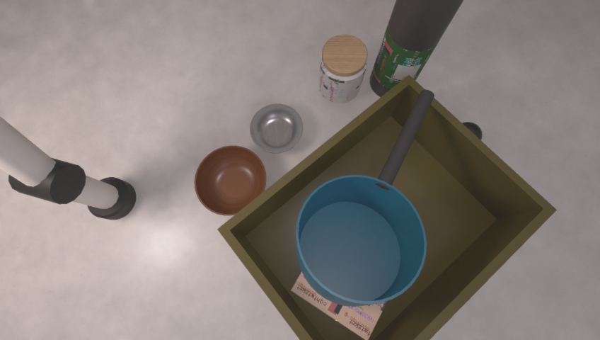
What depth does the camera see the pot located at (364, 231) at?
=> The camera is 49.7 centimetres from the pot located at (364, 231).
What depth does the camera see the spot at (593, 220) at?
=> The camera is 56.3 centimetres from the spot at (593, 220).
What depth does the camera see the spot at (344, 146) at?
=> The camera is 55.0 centimetres from the spot at (344, 146).
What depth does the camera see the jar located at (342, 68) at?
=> The camera is 53.9 centimetres from the jar located at (342, 68).
